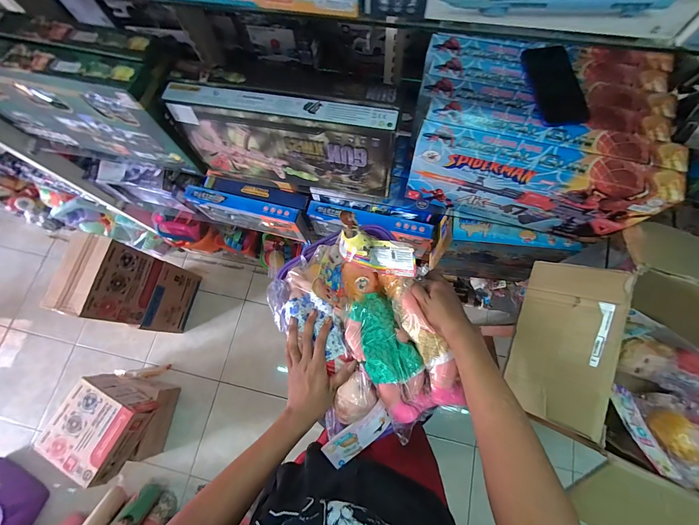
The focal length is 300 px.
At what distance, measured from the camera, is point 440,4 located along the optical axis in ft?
0.97

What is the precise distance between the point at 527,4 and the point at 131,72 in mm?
589

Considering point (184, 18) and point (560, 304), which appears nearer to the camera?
point (560, 304)

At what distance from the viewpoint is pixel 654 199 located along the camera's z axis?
47.2 centimetres

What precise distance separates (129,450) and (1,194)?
3.946 feet

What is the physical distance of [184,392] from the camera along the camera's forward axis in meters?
1.40

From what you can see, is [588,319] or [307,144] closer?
[588,319]

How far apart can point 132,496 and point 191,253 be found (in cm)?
105.2

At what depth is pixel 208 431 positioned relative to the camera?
4.465 feet

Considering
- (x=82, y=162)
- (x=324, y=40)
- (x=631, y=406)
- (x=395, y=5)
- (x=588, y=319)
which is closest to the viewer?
(x=395, y=5)

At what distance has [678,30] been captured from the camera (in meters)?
0.28

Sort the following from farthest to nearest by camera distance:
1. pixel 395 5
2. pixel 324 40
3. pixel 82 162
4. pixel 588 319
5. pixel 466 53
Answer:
pixel 82 162 → pixel 324 40 → pixel 466 53 → pixel 588 319 → pixel 395 5

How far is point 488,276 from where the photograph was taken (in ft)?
2.96

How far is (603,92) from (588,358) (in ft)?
1.45

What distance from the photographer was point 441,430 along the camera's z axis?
1.27m

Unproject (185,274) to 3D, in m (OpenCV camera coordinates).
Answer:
(-0.779, 0.058, 1.441)

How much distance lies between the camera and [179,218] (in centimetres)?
122.2

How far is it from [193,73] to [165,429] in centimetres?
143.4

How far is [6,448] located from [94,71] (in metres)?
1.95

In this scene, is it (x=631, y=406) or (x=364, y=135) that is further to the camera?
(x=631, y=406)

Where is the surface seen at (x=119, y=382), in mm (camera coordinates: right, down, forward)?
(-958, 501, 1264)

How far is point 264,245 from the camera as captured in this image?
1.29 metres

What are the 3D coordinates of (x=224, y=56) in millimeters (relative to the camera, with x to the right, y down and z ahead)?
(-356, -587, 866)
